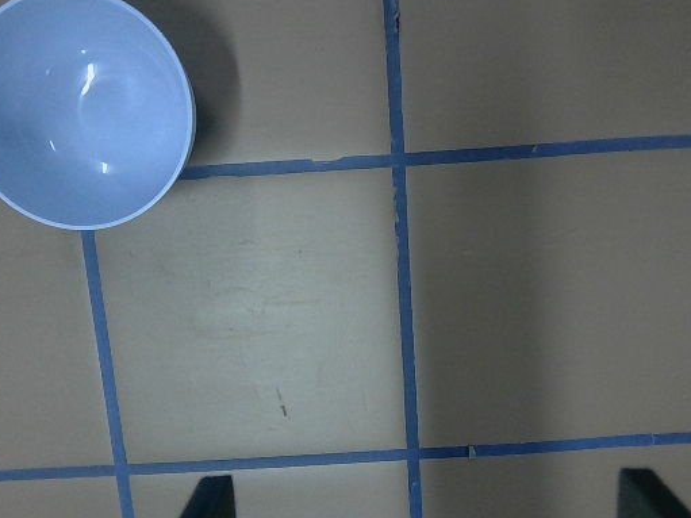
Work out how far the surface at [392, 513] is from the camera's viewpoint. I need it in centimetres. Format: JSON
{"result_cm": 52.2}

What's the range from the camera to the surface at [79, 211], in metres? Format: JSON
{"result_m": 0.427}

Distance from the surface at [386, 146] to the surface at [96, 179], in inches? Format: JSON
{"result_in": 8.3}

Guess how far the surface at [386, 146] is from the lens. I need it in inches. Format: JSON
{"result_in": 18.3}

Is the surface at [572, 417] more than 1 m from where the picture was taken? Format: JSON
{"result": false}

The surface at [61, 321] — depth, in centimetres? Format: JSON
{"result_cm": 50.2}

